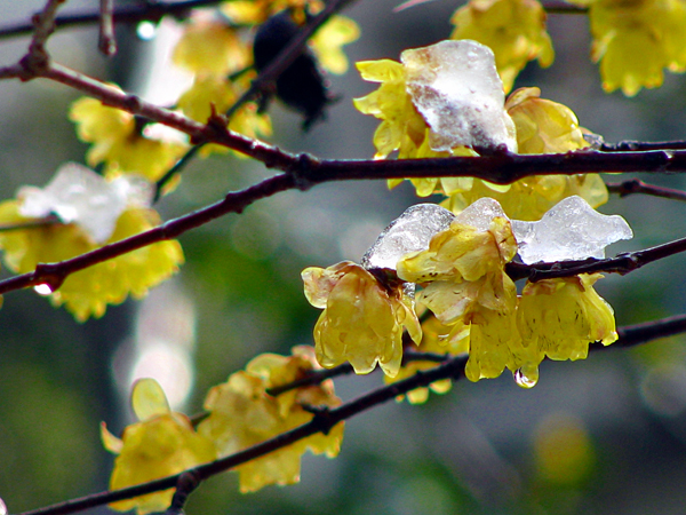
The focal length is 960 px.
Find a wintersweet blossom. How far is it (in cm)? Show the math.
Position in the image: (471, 293)
Edges: (449, 227), (500, 373)
Apparent size = √((500 - 449)² + (373 - 227)²) = 155 px
Real size ≈ 2.6 cm
Distance = focal length · real size / apparent size = 960 · 2.6 / 155 = 16.1 cm
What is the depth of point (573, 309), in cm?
16.5
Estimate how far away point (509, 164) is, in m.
0.163
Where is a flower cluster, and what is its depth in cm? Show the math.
Position in the image: (528, 139)
Edges: (355, 102), (606, 189)
Apparent size = √((606 - 355)² + (189 - 102)²) = 266 px
Real size ≈ 5.1 cm
Distance = focal length · real size / apparent size = 960 · 5.1 / 266 = 18.4 cm
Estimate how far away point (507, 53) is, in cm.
25.3
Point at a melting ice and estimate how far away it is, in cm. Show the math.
Position in the image: (532, 237)
Edges: (376, 239), (630, 228)
Apparent size = √((630 - 376)² + (239 - 228)²) = 254 px
Real size ≈ 4.5 cm
Distance = focal length · real size / apparent size = 960 · 4.5 / 254 = 17.0 cm
